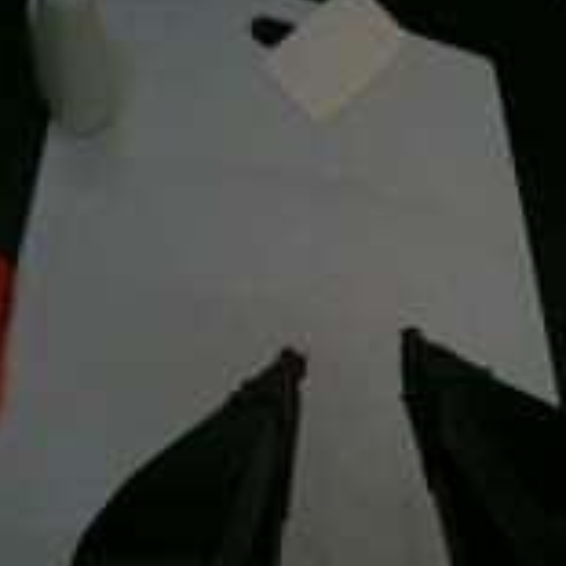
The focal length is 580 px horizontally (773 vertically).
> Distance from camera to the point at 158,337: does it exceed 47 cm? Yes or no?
no
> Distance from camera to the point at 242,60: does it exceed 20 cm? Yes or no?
yes
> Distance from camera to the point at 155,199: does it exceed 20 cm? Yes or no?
yes
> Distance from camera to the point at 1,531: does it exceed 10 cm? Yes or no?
yes
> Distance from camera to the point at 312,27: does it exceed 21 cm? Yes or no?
yes
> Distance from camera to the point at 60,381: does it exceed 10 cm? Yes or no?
yes
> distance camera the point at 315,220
The estimated depth of the point at 315,220 from the camera is 29.1 cm.
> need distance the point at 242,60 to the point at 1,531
The estimated distance from the point at 1,531 to the point at 242,60 is 20.6 cm.
